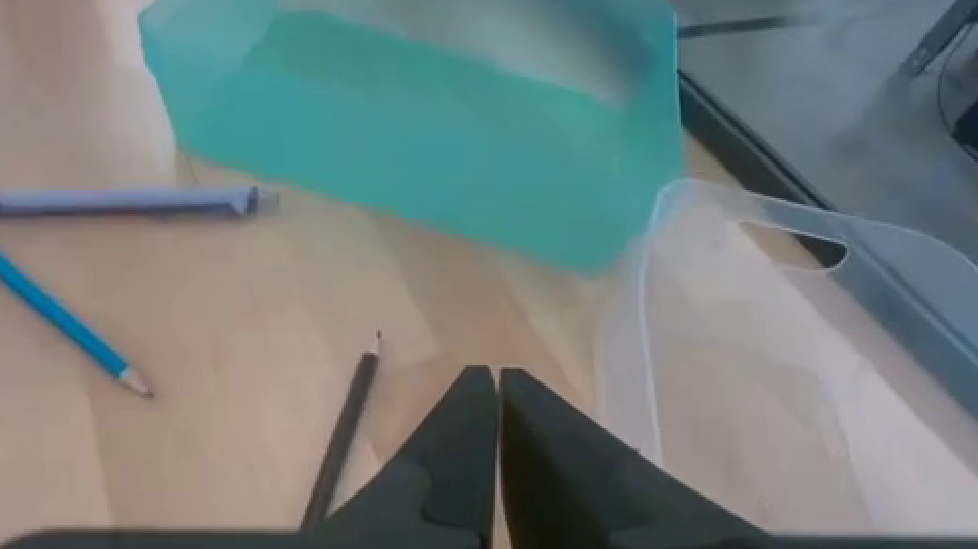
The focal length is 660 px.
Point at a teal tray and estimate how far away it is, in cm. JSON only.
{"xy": [427, 81], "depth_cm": 42.3}
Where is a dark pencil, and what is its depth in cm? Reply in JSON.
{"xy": [364, 370], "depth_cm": 27.7}
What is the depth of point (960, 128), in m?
1.995
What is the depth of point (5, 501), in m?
0.218
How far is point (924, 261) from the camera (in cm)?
27.5
